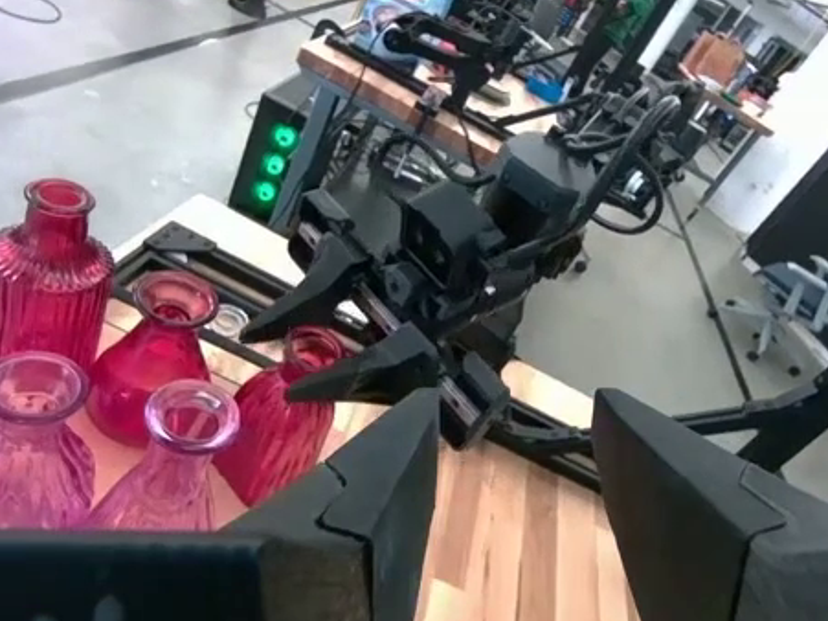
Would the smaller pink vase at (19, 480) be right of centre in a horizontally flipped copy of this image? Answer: Yes
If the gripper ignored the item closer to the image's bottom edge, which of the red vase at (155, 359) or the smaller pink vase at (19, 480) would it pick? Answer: The red vase
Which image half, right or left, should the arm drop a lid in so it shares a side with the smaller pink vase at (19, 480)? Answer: Left
